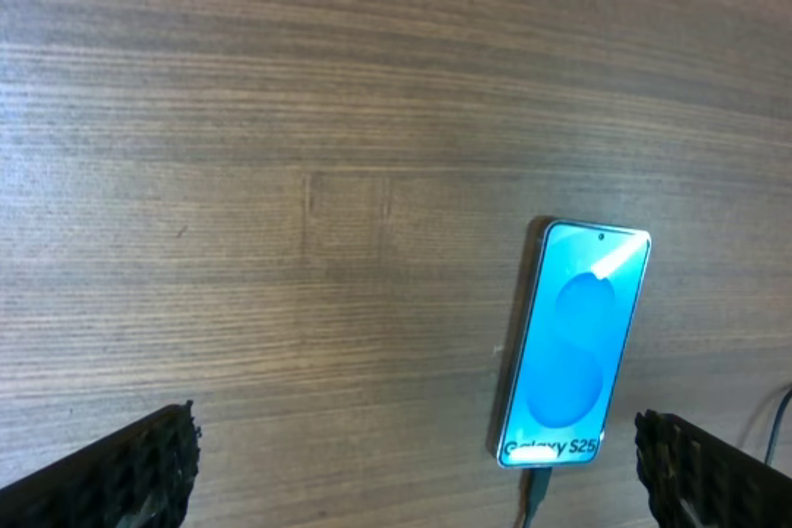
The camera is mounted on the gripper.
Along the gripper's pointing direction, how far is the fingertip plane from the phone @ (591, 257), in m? Estimated 0.166 m.
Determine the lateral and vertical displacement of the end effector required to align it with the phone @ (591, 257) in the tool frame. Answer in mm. Shift 91 mm to the right and 38 mm down.
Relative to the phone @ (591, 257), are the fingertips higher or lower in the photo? In the photo, the fingertips appear lower than the phone @ (591, 257).
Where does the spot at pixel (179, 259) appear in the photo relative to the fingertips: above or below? In the photo, the spot at pixel (179, 259) is above the fingertips.
